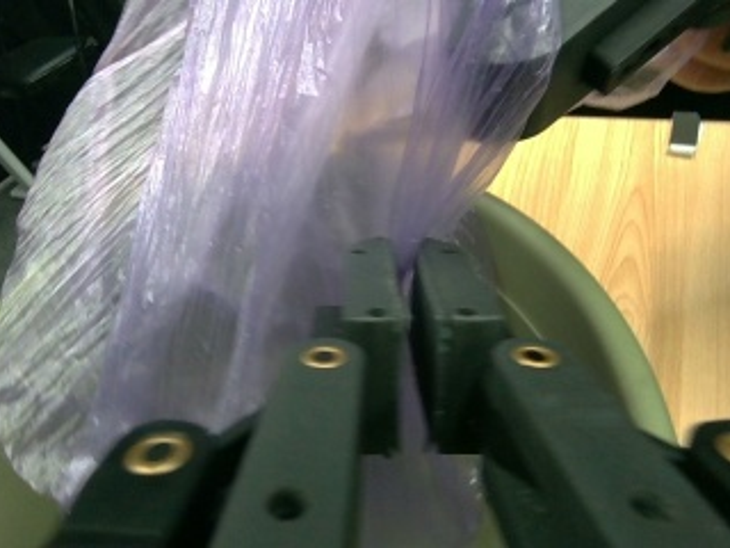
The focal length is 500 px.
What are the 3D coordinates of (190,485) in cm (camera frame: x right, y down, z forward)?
(-1.9, 2.3, 5.4)

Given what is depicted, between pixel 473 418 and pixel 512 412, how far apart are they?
1.7 cm

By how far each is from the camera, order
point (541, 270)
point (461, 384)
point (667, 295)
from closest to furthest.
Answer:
point (461, 384), point (541, 270), point (667, 295)

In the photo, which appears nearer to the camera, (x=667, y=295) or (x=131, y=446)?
(x=131, y=446)

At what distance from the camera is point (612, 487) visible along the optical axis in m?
0.049

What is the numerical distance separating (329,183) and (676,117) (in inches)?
18.72

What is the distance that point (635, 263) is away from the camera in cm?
36.6

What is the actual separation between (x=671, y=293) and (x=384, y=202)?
0.315 meters

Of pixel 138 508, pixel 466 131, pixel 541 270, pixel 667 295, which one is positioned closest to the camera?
pixel 138 508

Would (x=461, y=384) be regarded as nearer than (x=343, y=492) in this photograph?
No

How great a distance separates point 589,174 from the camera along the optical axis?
435 millimetres

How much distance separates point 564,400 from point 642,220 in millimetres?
385

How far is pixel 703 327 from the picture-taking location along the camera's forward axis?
1.063 feet

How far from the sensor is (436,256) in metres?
0.100

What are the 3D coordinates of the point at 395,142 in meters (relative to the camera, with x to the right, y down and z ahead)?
(0.007, -0.030, 0.112)

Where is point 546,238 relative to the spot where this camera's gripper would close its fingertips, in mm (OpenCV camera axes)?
(43, -12, 31)

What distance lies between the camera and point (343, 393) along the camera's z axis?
64 millimetres

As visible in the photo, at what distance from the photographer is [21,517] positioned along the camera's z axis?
17.3 cm

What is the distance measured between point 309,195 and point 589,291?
0.076m

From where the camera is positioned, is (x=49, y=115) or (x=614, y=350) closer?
(x=614, y=350)

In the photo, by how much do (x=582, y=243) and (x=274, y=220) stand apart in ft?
1.119

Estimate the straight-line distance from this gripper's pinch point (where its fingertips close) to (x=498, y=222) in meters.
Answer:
0.054

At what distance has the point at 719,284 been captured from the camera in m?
0.342

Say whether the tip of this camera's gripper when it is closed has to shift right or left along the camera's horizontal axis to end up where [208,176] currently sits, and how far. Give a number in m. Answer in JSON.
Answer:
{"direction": "left", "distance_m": 0.043}

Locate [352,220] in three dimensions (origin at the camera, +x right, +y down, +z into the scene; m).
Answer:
(-0.003, -0.012, 0.109)

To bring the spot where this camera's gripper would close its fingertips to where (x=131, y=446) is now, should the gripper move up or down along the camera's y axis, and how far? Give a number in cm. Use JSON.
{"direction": "down", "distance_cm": 1.9}

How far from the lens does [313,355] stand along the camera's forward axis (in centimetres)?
7.3
